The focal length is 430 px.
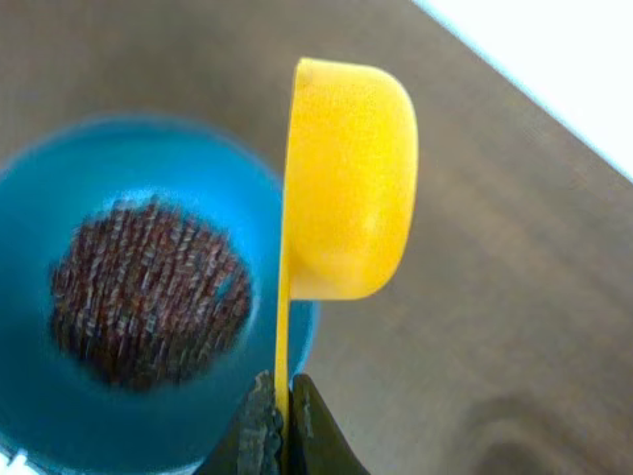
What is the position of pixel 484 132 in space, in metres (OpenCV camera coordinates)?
(0.144, -0.090, 0.378)

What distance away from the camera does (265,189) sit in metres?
0.223

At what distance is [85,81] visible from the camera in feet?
0.984

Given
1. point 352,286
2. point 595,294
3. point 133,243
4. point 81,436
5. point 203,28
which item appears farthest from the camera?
point 595,294

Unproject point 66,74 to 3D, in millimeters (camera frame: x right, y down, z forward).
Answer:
(-182, -119, 297)

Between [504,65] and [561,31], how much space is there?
5.6 cm

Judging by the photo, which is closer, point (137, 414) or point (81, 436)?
point (81, 436)

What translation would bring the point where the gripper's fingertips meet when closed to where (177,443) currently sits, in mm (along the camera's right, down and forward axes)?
(-62, 67, 111)

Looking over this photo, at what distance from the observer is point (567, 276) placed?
37.5 centimetres

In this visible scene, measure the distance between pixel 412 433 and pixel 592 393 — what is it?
16.2cm

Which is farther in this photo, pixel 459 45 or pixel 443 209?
pixel 459 45

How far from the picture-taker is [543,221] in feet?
1.241

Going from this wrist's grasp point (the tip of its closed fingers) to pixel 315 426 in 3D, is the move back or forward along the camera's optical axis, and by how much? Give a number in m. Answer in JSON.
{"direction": "back", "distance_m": 0.027}

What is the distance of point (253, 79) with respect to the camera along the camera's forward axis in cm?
33.3

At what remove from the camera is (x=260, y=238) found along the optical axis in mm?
252

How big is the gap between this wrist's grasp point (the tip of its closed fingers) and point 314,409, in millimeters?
22

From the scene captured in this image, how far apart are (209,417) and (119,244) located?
11.2cm

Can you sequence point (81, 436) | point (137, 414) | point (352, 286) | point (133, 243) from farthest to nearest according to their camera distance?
point (133, 243), point (137, 414), point (81, 436), point (352, 286)

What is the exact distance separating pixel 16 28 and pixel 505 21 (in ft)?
1.239

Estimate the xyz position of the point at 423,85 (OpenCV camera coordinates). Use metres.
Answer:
(0.091, -0.130, 0.370)

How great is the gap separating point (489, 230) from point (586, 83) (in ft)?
0.464

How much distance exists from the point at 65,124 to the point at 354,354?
267mm

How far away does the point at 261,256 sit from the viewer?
0.258 m

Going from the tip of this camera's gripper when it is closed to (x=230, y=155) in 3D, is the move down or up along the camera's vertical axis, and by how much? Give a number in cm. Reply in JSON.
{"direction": "up", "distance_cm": 7.7}

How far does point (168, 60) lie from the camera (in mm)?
318

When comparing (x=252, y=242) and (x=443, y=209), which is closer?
(x=252, y=242)

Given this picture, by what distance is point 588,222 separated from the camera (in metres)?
0.390
